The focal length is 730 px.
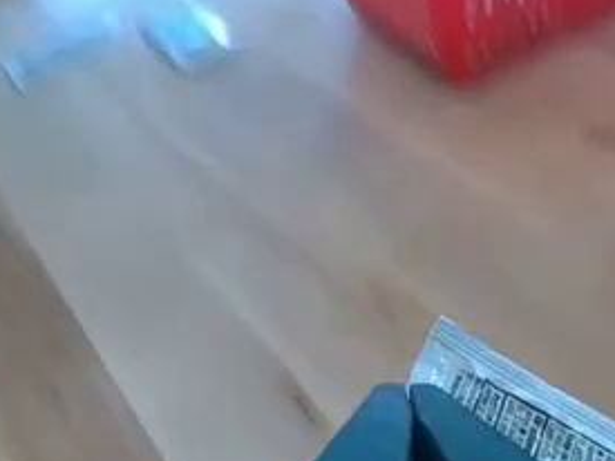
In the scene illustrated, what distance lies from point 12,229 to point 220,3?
0.17 m

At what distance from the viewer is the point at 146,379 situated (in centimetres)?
22.6

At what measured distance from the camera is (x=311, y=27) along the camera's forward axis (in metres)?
0.36

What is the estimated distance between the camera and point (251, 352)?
224 millimetres

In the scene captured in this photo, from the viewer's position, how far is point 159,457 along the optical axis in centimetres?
20.5

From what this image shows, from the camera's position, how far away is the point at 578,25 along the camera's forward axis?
0.29m

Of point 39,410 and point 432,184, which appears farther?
point 432,184

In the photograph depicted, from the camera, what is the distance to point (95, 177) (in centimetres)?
31.0

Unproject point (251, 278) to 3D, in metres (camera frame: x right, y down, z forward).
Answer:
(-0.019, 0.017, 0.246)

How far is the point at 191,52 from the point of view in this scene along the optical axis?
0.37m

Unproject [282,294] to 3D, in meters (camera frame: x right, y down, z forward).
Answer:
(-0.008, 0.021, 0.238)

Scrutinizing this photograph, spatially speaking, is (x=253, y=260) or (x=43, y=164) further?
(x=43, y=164)

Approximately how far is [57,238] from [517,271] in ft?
0.57

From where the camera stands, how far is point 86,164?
31.8cm

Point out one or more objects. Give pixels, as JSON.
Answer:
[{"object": "white printed packet", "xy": [582, 457]}]

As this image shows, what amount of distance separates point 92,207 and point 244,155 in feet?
0.21

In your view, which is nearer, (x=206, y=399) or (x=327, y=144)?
(x=206, y=399)

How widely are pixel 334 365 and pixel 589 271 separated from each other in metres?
0.08
